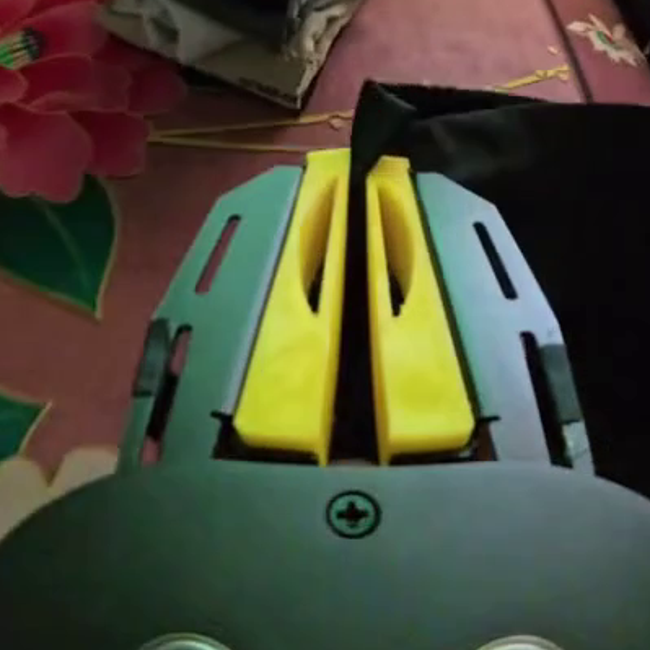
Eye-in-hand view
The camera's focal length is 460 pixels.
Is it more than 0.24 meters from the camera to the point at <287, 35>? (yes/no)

yes

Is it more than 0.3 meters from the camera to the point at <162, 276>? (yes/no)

yes

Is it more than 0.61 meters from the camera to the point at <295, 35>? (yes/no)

no

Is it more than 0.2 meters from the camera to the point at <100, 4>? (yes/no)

yes

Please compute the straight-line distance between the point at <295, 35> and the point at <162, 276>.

0.278 meters

